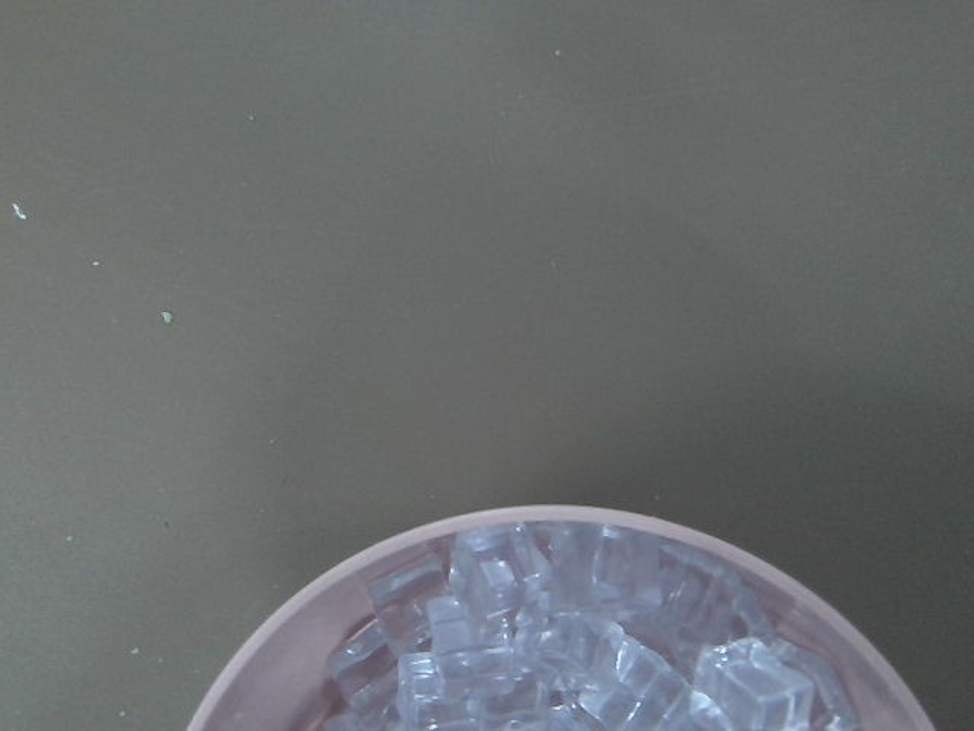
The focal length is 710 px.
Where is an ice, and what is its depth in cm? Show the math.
Position in the image: (401, 593)
Edges: (400, 565), (426, 643)
Size in pixels = √((426 - 400)² + (643 - 565)²) = 82 px
Actual size ≈ 2.4 cm
Distance = focal length · actual size / size in pixels = 710 · 2.4 / 82 = 20.8 cm
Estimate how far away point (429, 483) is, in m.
0.264
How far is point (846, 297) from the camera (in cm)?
25.8
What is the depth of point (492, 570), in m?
0.199
